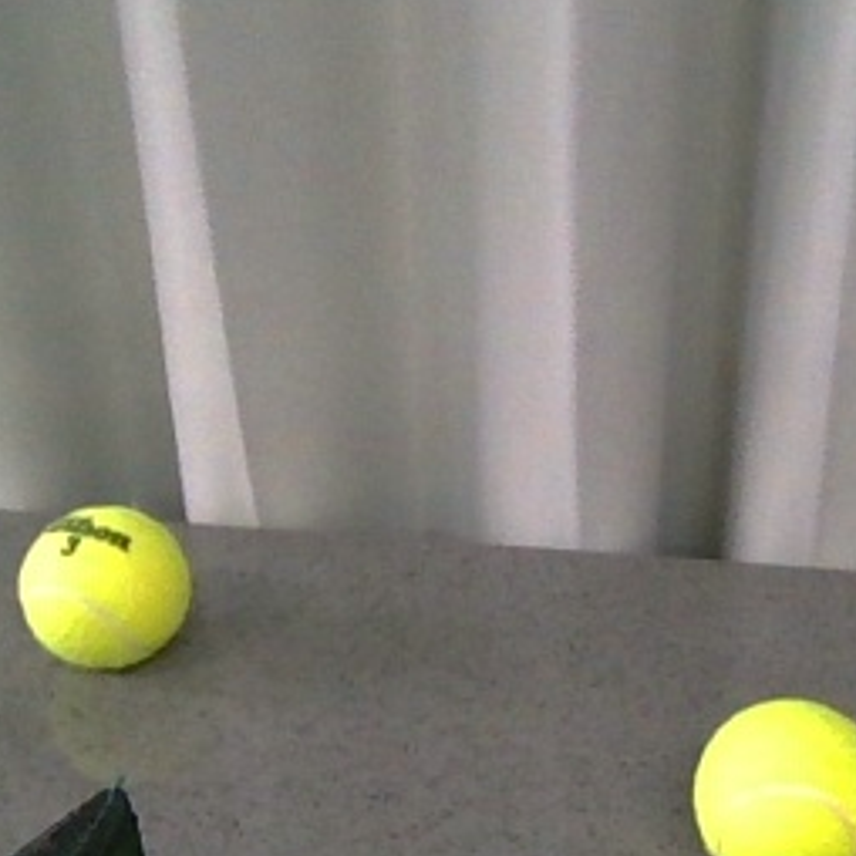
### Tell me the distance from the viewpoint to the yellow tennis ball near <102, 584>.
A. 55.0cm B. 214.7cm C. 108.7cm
A.

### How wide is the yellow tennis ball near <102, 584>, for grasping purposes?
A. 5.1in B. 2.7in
B.

